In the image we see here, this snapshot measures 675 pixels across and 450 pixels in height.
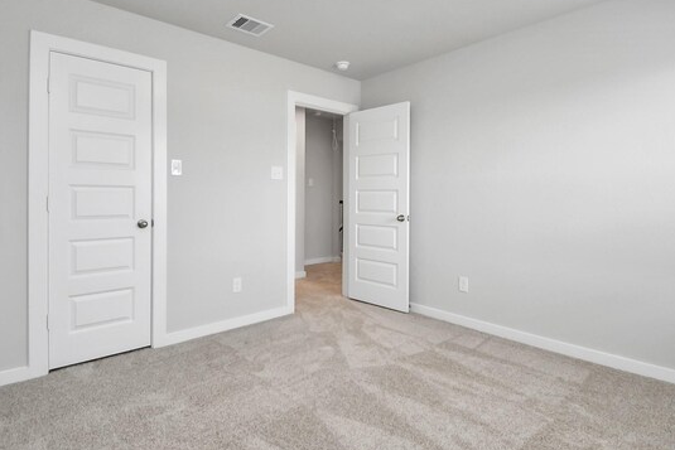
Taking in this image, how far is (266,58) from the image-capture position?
350cm

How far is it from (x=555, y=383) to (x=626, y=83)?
6.77 ft

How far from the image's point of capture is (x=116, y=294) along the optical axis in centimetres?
280

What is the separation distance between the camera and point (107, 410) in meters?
2.10

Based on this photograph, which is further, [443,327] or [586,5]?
[443,327]

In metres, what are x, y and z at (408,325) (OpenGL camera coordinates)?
(0.65, -0.92, -3.46)

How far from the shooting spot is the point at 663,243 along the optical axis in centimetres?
242

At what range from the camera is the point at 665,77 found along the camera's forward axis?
235 cm

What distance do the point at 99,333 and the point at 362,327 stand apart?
2.07m

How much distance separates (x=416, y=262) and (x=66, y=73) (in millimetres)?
3313

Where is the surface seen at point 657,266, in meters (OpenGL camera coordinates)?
(2.11, -0.27, -2.45)

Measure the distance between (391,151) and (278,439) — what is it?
282cm

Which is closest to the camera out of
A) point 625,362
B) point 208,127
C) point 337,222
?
point 625,362

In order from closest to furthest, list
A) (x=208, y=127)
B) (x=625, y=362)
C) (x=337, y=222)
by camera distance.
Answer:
(x=625, y=362)
(x=208, y=127)
(x=337, y=222)

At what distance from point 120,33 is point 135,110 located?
0.56 m

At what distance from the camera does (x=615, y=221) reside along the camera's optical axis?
8.50ft

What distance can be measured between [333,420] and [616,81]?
2.86 meters

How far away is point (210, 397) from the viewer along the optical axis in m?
2.23

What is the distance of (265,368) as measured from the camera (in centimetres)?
261

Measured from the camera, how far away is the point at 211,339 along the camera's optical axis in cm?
314

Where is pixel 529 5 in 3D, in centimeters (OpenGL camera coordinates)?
(138, 158, -260)

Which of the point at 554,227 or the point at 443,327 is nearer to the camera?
the point at 554,227

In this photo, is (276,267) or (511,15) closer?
(511,15)
